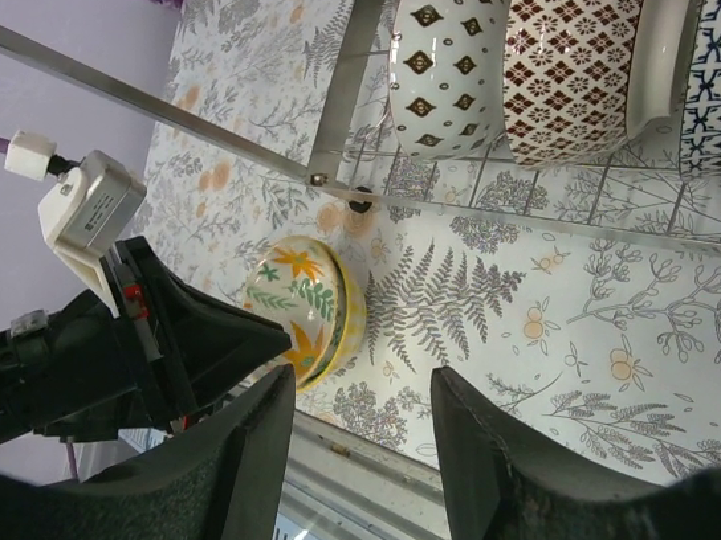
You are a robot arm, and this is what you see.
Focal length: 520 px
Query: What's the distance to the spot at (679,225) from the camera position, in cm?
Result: 28.3 cm
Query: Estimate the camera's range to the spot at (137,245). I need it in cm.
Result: 29.2 cm
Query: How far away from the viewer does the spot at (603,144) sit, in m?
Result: 0.227 m
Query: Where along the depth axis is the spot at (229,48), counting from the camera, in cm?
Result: 67.2 cm
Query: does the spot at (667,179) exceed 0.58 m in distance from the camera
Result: no
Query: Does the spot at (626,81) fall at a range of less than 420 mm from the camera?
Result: yes
